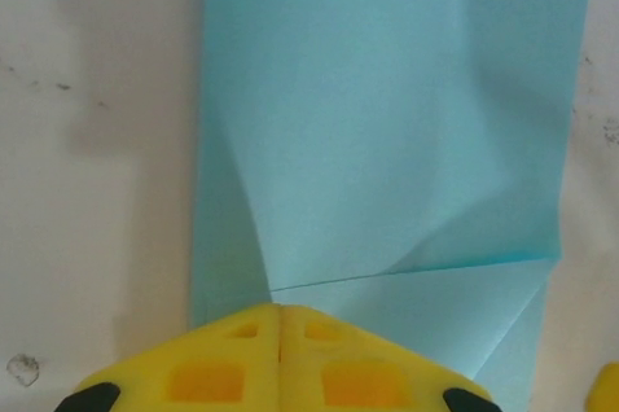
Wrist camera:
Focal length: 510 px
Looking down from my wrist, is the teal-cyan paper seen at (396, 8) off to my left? No.
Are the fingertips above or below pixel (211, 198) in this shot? Below.
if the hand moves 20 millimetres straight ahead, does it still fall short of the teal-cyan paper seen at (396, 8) Yes.
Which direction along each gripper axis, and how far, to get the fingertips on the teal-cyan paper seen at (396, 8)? Right by 21 millimetres / up by 53 millimetres / forward by 30 millimetres.
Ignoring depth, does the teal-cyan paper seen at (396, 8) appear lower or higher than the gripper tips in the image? Higher.
